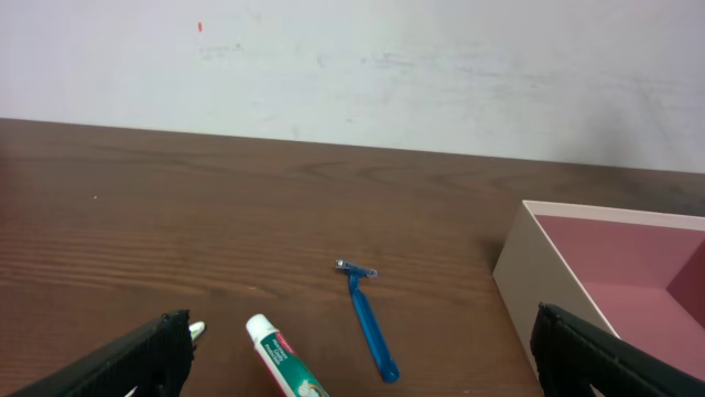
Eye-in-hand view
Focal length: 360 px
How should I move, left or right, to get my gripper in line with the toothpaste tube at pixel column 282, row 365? left
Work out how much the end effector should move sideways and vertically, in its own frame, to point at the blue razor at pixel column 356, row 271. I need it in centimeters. right 0.1 / down 14.6
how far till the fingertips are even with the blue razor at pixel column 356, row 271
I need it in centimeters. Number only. 21.3
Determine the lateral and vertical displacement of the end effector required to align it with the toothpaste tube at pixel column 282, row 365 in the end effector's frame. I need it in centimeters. left 4.9 / down 13.6
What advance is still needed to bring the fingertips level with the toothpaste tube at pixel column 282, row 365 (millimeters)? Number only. 97
